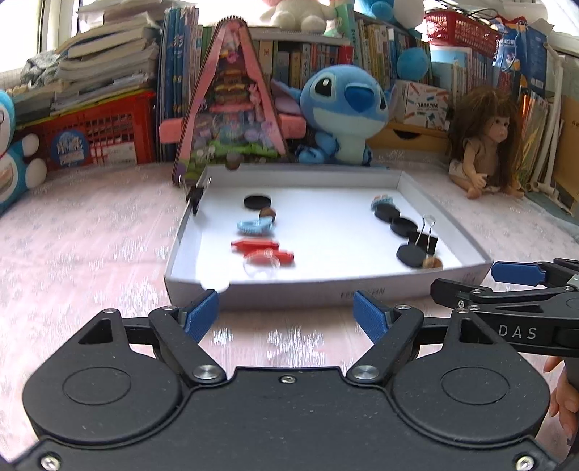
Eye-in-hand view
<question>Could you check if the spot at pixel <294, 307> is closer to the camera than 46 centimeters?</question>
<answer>yep</answer>
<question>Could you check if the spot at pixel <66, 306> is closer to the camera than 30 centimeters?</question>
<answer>yep</answer>
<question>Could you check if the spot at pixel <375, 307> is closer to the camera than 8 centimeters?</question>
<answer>nope</answer>
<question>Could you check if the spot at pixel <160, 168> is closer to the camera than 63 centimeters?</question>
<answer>yep</answer>
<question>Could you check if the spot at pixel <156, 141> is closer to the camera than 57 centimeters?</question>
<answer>yep</answer>
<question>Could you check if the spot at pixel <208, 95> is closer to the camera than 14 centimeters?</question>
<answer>nope</answer>
